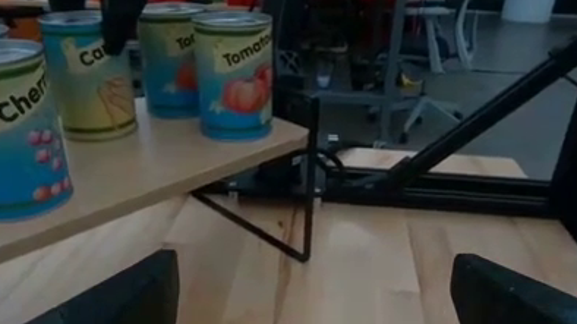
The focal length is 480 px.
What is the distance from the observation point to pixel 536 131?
2.867 meters

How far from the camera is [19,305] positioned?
428 millimetres

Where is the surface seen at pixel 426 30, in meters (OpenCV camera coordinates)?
(0.851, -0.806, 2.987)

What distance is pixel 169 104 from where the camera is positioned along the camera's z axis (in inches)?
18.13

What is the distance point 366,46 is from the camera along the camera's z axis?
324.1 cm

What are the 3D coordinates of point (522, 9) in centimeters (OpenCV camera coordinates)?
(231.8, -150.4, 482.5)

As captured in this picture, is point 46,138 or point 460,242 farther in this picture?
point 460,242

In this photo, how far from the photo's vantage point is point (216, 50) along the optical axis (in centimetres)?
39.3

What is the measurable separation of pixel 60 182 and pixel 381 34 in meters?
3.044

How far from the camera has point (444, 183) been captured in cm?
63.7

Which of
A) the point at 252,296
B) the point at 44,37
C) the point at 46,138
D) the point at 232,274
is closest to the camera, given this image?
the point at 46,138

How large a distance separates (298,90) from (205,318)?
0.230m

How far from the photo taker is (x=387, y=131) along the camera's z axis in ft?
9.455

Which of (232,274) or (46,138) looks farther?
(232,274)

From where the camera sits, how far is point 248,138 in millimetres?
421

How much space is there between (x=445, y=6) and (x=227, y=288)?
2990 mm

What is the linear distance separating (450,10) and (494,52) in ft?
4.397

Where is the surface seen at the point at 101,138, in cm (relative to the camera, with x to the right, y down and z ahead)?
(-16.2, -2.0, 41.2)

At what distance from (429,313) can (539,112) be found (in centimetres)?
317.6

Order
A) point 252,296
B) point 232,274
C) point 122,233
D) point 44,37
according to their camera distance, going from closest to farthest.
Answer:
point 44,37, point 252,296, point 232,274, point 122,233

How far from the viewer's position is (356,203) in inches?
24.30

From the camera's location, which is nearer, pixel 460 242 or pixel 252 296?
pixel 252 296

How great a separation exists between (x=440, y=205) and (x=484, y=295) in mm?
538
